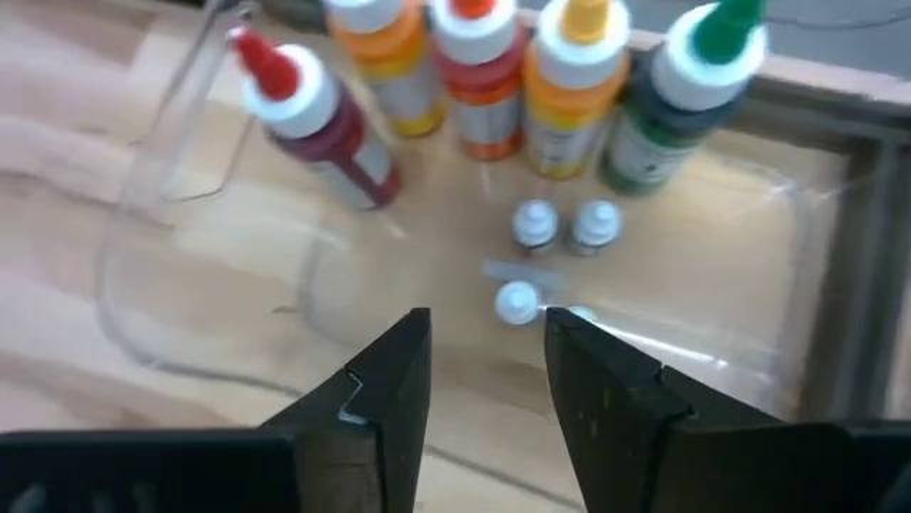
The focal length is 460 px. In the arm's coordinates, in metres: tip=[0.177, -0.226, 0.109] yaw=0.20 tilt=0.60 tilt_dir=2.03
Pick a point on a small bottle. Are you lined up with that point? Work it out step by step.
Small bottle: pixel (595, 225)
Spot straight below the gripper: (515, 345)
Offset right in the picture ≈ 0.035 m
Offset up in the picture ≈ 0.045 m
Picture right, in the arm's axes = (cos(yaw), sin(yaw)) = (cos(0.20), sin(0.20)) = (0.980, 0.199)
Picture up, in the arm's axes = (-sin(yaw), cos(yaw)) = (-0.199, 0.980)
Move = offset right × picture right + offset up × picture up = 0.035 × (0.980, 0.199) + 0.045 × (-0.199, 0.980) = (0.025, 0.051) m
Target = tip + move = (0.177, -0.226) + (0.025, 0.051) = (0.202, -0.175) m
Distance to move = √(0.025² + 0.051²) = 0.057 m
Lined up (within 0.02 m)? 0.057 ≥ 0.02, so no
